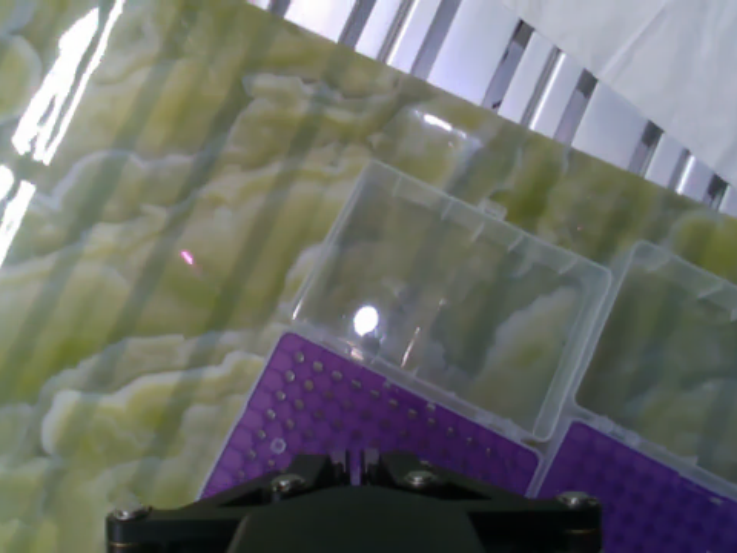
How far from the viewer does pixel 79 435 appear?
32.2cm

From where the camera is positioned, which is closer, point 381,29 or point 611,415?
point 611,415

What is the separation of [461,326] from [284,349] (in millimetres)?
91

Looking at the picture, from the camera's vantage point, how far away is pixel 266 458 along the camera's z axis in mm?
280

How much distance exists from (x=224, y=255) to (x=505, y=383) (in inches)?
5.76

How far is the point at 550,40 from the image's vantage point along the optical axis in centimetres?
34.5

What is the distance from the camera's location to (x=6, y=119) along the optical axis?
337 millimetres

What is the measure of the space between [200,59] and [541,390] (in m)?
0.23

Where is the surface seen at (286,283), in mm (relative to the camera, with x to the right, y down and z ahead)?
(-39, 3, 330)

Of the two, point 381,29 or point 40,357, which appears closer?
point 40,357

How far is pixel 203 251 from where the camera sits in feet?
1.09

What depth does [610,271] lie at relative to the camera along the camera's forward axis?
332 mm

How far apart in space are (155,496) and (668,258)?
26.5 centimetres

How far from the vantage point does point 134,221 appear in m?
0.33

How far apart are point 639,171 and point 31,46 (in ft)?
1.00

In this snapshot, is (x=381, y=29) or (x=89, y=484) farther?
(x=381, y=29)

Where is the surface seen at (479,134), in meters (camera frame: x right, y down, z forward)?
(0.054, -0.070, 0.339)

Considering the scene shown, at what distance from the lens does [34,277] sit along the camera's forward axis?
329 millimetres

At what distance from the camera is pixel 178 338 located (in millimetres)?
327

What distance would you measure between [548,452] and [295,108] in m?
0.20

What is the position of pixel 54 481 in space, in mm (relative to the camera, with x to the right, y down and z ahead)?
(-144, 94, 319)
